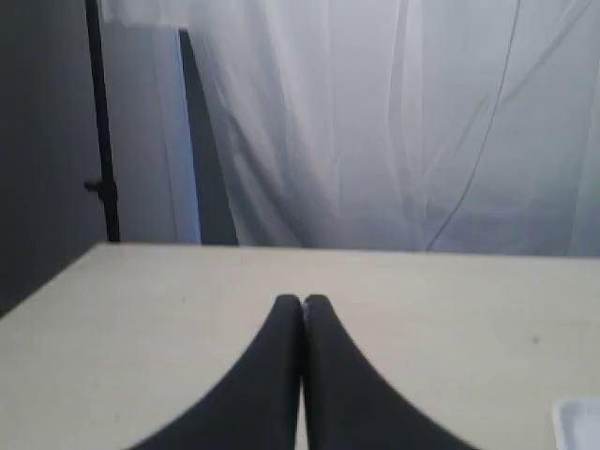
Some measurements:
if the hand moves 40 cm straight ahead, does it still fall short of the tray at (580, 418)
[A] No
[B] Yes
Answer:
A
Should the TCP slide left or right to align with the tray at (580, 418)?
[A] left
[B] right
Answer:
B
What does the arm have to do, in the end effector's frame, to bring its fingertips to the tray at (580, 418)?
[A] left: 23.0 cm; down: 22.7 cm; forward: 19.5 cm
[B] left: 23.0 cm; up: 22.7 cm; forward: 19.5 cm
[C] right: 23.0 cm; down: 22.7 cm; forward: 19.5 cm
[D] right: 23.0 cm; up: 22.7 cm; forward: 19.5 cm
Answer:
C
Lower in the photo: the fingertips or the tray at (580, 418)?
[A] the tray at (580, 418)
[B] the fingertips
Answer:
A
